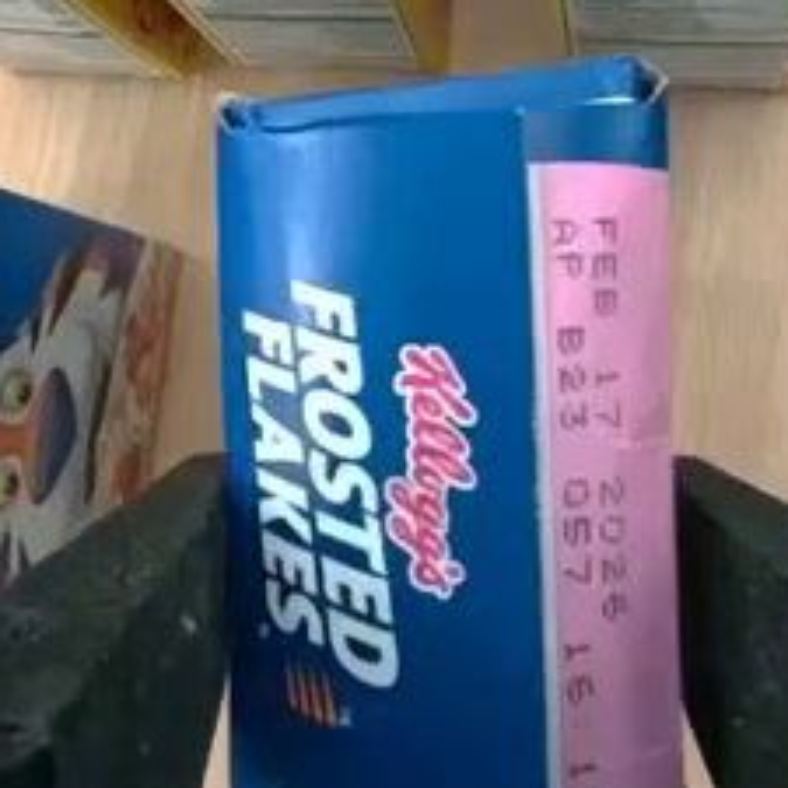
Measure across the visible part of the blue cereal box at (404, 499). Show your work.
Physical size ≈ 3.6 cm
Endpoints: (235, 506), (669, 490)
Apparent size = √((669 − 235)² + (506 − 490)²) = 434 px
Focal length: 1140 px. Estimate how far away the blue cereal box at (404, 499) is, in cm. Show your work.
Depth = focal length × physical size / apparent size = 1140 × 3.6 / 434 = 9.5 cm
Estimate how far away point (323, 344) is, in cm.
9.3
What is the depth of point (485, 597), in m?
0.089
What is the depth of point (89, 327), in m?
0.192
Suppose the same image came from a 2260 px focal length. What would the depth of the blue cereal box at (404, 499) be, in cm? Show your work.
Depth = focal length × physical size / apparent size = 2260 × 3.6 / 434 = 18.7 cm
